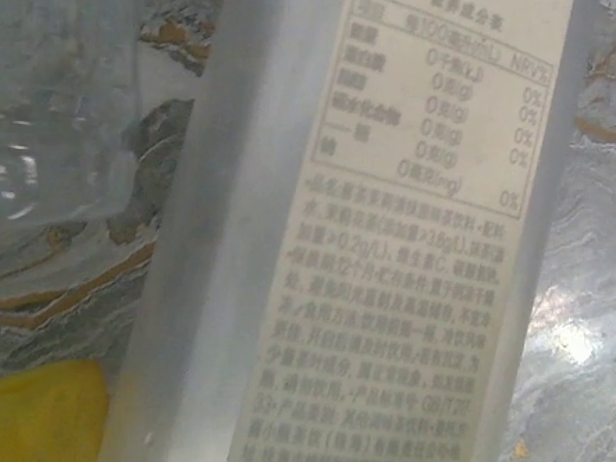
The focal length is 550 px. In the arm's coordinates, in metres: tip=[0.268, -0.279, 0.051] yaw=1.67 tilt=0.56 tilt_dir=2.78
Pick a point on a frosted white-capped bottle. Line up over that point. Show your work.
Frosted white-capped bottle: pixel (326, 345)
Spot straight below the gripper: (322, 343)
Offset right in the picture: about -0.012 m
Offset up in the picture: about 0.014 m
Picture right, in the arm's axes = (cos(yaw), sin(yaw)) = (cos(1.67), sin(1.67)) = (-0.099, 0.995)
Picture up, in the arm's axes = (-sin(yaw), cos(yaw)) = (-0.995, -0.099)
Move = offset right * picture right + offset up * picture up = -0.012 * (-0.099, 0.995) + 0.014 * (-0.995, -0.099) = (-0.013, -0.013) m
Target = tip + move = (0.268, -0.279) + (-0.013, -0.013) = (0.255, -0.292) m
Distance to move = sqrt((-0.013)^2 + (-0.013)^2) = 0.018 m
Already lined up (within 0.02 m)? 0.018 < 0.02, so yes
